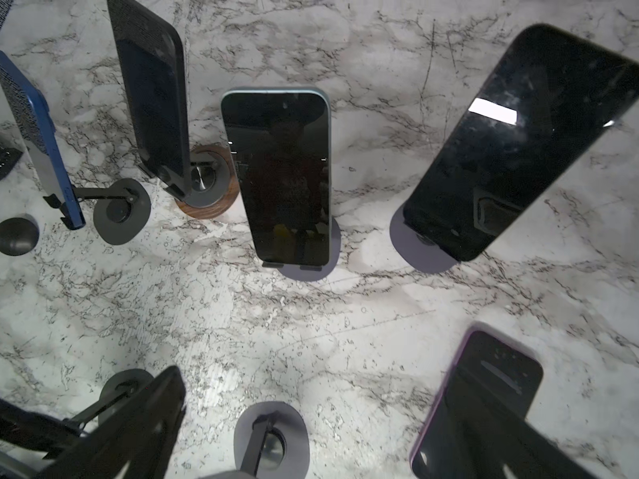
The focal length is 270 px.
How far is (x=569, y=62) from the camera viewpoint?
0.153 m

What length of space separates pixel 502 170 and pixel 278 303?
244mm

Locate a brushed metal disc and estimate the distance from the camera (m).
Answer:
[203,178], 0.338 m

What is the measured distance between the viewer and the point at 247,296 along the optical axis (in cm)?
32.0

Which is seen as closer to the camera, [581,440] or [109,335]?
[581,440]

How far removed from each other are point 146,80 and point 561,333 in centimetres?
43.4

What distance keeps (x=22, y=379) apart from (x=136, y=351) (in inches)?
6.33

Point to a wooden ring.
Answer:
[201,211]

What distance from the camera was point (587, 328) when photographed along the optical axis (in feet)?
0.878

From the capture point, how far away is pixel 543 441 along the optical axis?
2.53 inches

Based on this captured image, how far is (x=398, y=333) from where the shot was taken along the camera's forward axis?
0.950ft

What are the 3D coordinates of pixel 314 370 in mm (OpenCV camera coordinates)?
(-5, 133, 296)

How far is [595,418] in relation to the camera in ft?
0.838

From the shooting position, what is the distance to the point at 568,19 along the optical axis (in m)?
0.320

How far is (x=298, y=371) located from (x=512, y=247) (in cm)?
26.3

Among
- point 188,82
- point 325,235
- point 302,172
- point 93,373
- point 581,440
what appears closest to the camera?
point 302,172

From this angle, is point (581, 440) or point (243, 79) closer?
point (581, 440)

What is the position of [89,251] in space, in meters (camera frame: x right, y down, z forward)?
(-0.309, 0.014, 0.360)

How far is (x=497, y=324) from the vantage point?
0.279 meters
